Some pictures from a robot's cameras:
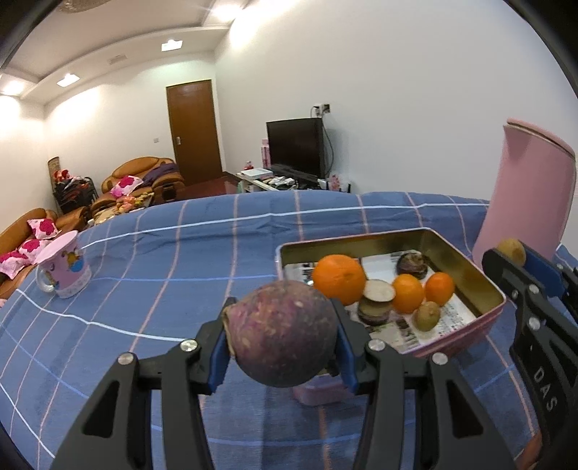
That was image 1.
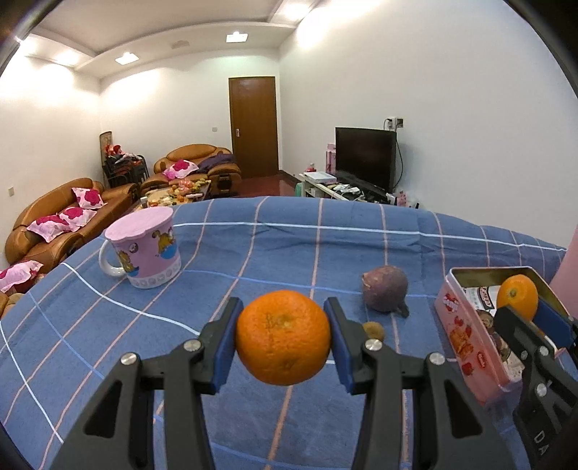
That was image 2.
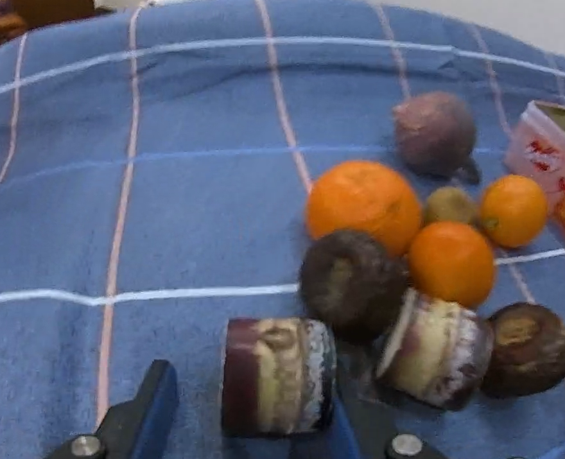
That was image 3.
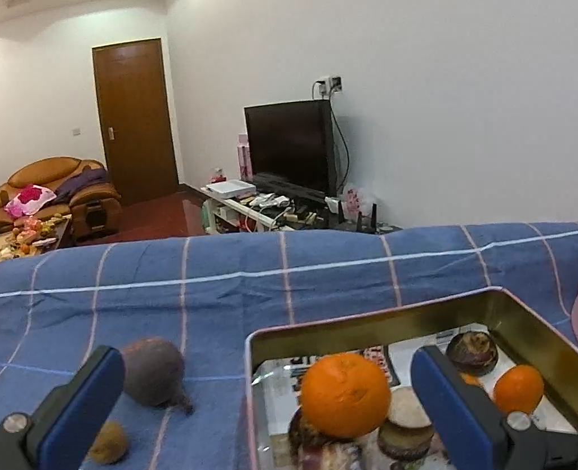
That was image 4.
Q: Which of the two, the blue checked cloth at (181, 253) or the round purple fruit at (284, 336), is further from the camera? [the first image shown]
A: The blue checked cloth.
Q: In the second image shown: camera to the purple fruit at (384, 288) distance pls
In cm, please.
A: Approximately 19 cm.
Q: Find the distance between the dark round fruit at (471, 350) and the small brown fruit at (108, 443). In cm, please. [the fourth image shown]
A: Approximately 24 cm.
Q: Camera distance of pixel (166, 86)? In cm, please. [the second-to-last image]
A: Approximately 23 cm.
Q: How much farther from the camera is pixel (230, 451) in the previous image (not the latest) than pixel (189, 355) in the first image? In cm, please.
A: 3 cm.
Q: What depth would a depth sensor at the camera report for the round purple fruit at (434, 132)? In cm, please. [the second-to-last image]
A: Approximately 19 cm.
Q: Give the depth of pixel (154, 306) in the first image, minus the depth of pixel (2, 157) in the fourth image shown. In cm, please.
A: -273 cm.
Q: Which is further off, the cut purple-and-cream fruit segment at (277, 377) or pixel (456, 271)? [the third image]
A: Pixel (456, 271).
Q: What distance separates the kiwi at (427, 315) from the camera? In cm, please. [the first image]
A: Approximately 16 cm.
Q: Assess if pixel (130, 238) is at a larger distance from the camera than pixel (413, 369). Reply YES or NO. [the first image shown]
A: YES.
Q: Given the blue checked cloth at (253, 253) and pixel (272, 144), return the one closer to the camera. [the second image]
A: The blue checked cloth at (253, 253).
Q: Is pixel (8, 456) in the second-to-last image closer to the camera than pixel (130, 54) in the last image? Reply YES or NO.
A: YES.
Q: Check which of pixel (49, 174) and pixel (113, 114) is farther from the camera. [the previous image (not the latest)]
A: Pixel (113, 114).
